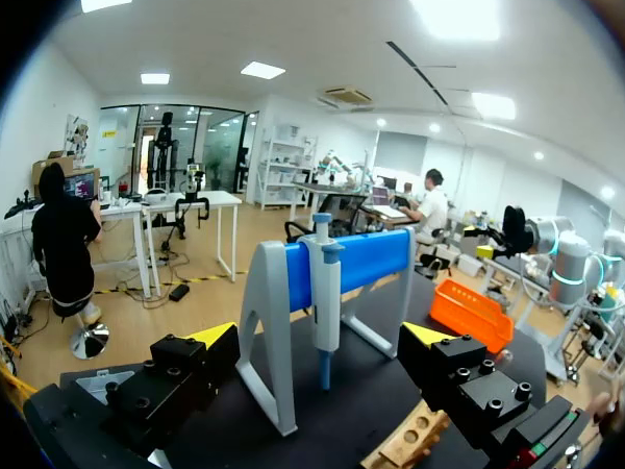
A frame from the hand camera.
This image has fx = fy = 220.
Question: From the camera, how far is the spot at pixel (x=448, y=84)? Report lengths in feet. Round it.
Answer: 7

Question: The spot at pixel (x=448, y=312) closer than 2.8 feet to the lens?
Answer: Yes

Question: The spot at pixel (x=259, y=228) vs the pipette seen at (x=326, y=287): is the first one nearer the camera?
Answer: No

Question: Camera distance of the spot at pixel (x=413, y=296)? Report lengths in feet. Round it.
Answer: 2

